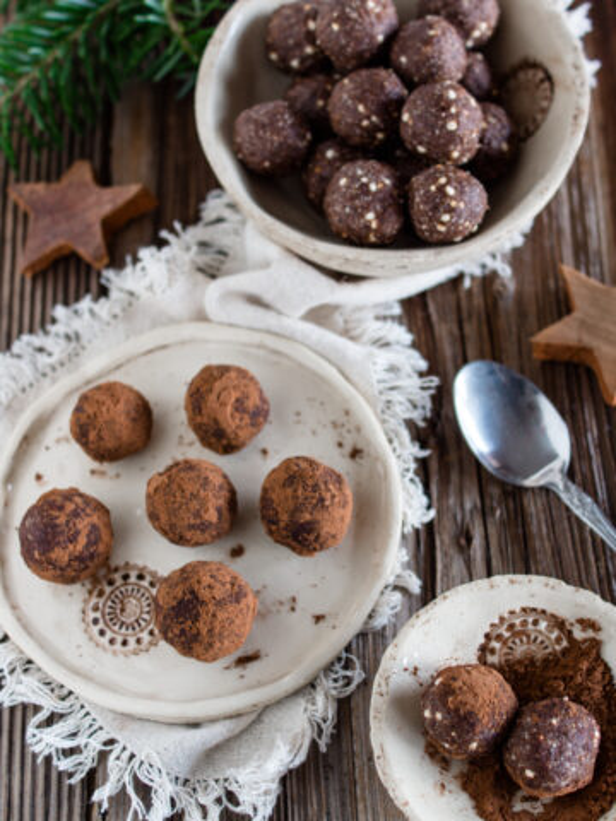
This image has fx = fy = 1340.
Input: how far away is the chocolate truffle near x=204, y=611 from the camera in this shot
I need it in centimetres. Round it. Reply in plain English.
Output: It's about 41 cm away.
Input: Is the width of the chocolate truffle near x=204, y=611 above 6.1 cm?
Output: No.
Input: width of the wooden star ornament near x=76, y=216 in centimetres? Round it. Reply in plain English.
Output: 5 cm or so.
